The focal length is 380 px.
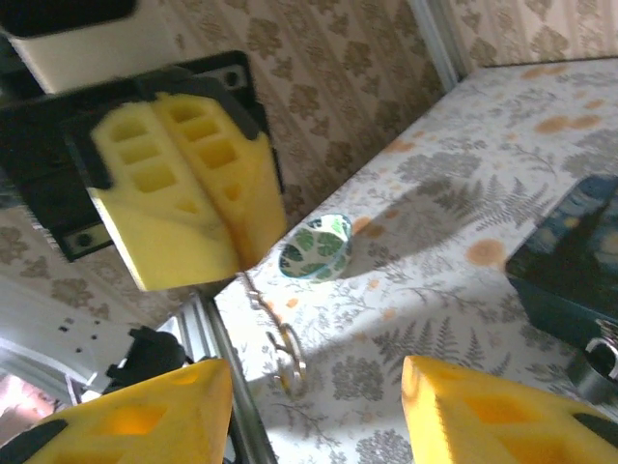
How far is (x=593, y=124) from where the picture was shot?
0.480 meters

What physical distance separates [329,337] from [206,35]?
537mm

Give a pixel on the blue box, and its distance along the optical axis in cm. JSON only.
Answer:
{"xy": [570, 241], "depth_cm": 29.6}

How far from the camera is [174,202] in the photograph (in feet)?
0.312

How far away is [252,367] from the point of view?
20.14 inches

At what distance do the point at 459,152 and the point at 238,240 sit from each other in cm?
58.0

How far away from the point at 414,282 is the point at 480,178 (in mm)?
190

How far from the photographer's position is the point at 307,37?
70.8cm

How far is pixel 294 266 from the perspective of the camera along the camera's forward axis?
568 millimetres

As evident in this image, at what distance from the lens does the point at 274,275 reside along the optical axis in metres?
0.643

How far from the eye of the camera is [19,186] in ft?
0.427

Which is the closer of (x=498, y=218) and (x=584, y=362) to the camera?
(x=584, y=362)

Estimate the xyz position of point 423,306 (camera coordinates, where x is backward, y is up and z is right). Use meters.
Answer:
(-0.426, -0.085, 0.126)

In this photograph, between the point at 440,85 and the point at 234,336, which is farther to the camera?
the point at 440,85

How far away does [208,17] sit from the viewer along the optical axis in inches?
24.87

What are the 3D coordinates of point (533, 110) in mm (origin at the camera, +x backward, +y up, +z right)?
(-571, 185, 339)

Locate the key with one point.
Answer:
(284, 334)

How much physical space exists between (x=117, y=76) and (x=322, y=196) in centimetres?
69.2

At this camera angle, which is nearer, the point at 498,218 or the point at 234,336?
the point at 498,218
